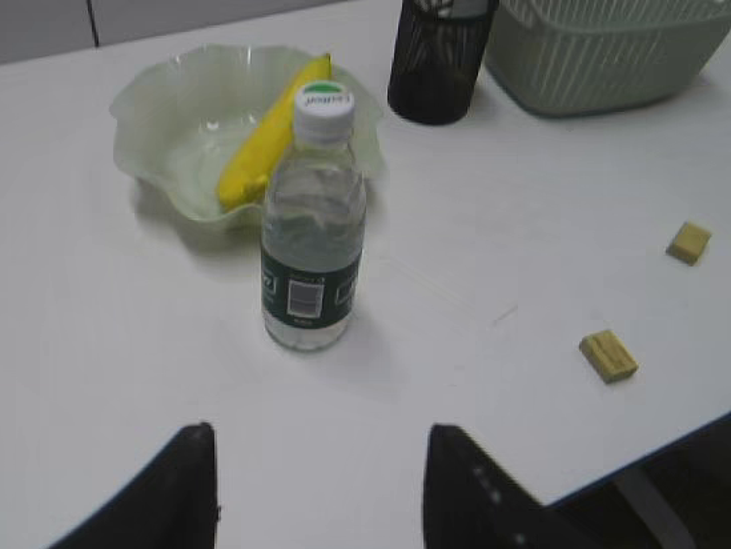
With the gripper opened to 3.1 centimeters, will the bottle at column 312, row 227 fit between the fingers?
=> No
